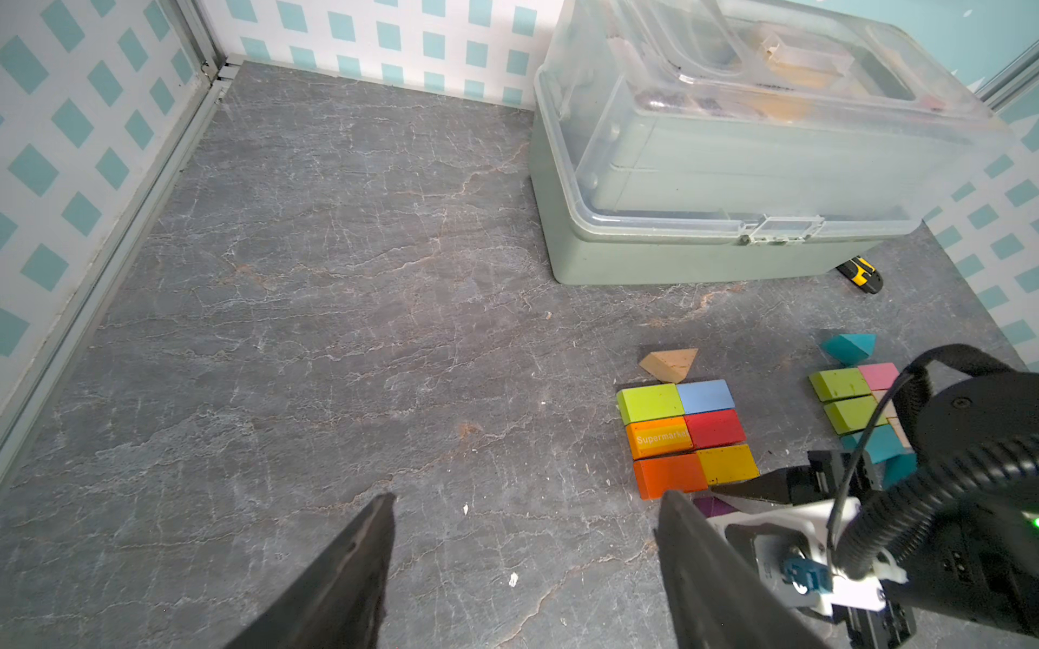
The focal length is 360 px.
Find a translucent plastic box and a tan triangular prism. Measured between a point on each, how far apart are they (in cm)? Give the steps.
Translucent plastic box: at (748, 120), depth ≈ 27.0 cm
Tan triangular prism: at (669, 363), depth ≈ 36.8 cm
Gap in the image plane ≈ 18.3 cm
Depth gap = 36.8 − 27.0 = 9.8 cm
Straight-line distance = √(gap in the image plane² + depth gap²) = √(18.3² + 9.8²) = 20.8 cm
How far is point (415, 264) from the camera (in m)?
0.389
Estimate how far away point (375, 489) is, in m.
0.286
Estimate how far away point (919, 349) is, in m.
0.491
